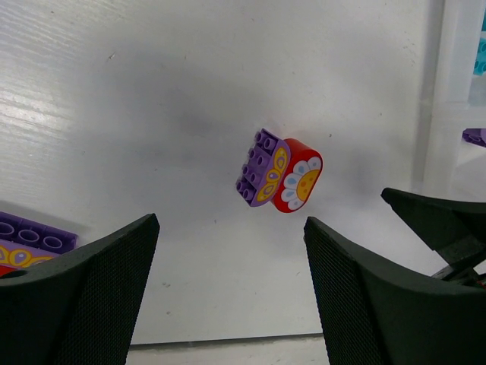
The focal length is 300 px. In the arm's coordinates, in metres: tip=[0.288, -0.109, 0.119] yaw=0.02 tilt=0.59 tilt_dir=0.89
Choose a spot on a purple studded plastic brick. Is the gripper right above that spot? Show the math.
Purple studded plastic brick: at (269, 157)
Spot straight below the gripper: (180, 151)
Error right in the image ≈ 0.068 m
Error up in the image ≈ -0.005 m
Image right, in the arm's axes = (cos(yaw), sin(yaw)) = (cos(0.02), sin(0.02)) = (1.000, 0.020)
Image up, in the arm's axes = (-sin(yaw), cos(yaw)) = (-0.020, 1.000)
Move = error right × image right + error up × image up = 0.068 × (1.000, 0.020) + (-0.005) × (-0.020, 1.000) = (0.068, -0.004) m
New position = tip + move = (0.288, -0.109) + (0.068, -0.004) = (0.356, -0.113) m
Length of the move = √(0.068² + (-0.004)²) = 0.068 m
Lined up (within 0.02 m)? 0.068 ≥ 0.02, so no
